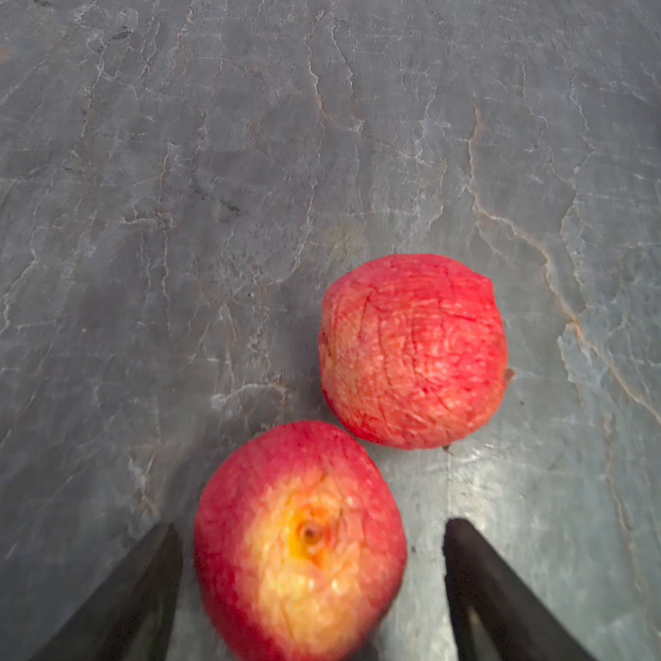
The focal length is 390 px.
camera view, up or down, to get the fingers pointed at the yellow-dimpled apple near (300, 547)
Up

